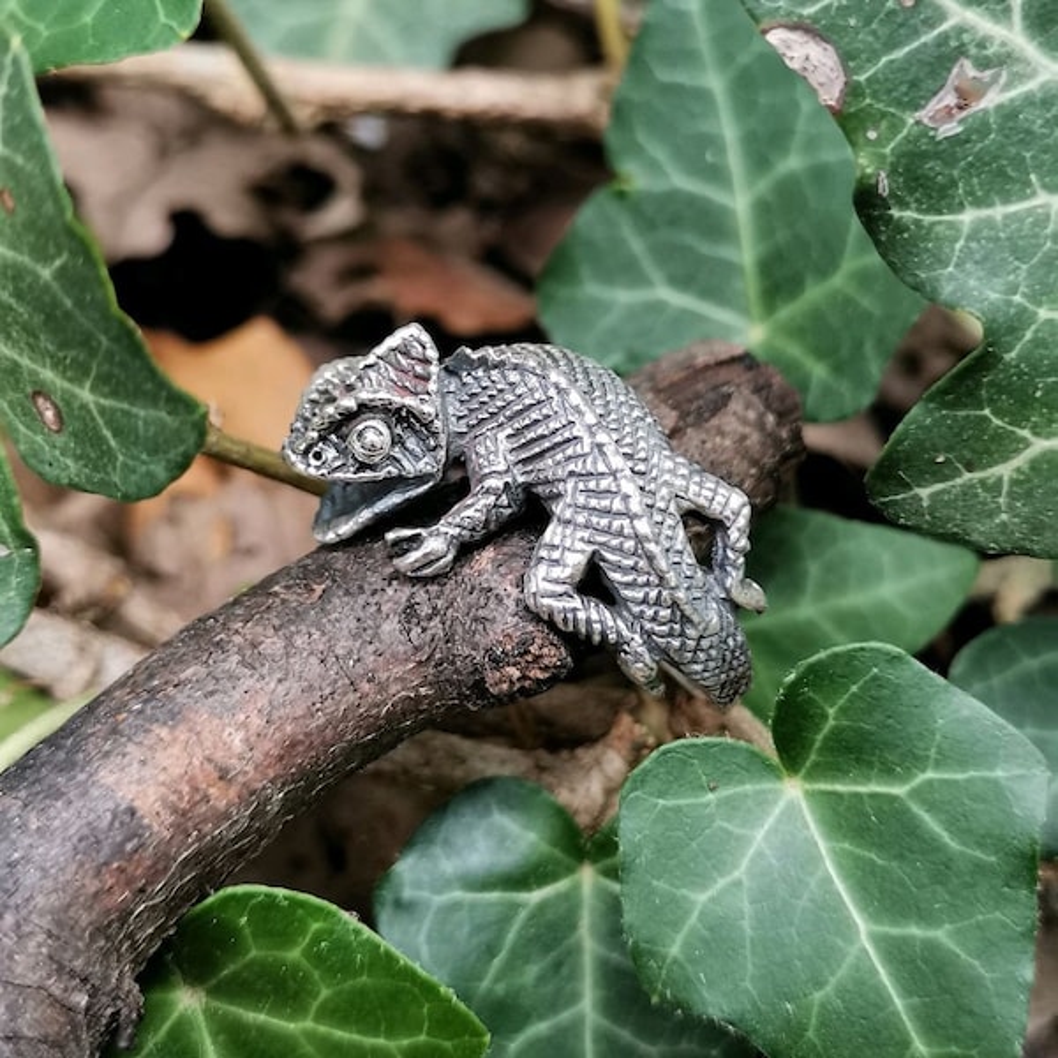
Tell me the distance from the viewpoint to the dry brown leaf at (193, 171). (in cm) 17.3 centimetres
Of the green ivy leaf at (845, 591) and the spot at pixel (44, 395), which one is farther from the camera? the green ivy leaf at (845, 591)
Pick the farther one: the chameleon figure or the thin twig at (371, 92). the thin twig
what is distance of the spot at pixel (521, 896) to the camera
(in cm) 12.2 centimetres
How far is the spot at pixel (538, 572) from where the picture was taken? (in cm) 11.9 centimetres
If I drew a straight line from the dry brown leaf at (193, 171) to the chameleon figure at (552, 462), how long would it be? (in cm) 6.4 centimetres
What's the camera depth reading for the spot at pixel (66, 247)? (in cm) 11.1 centimetres
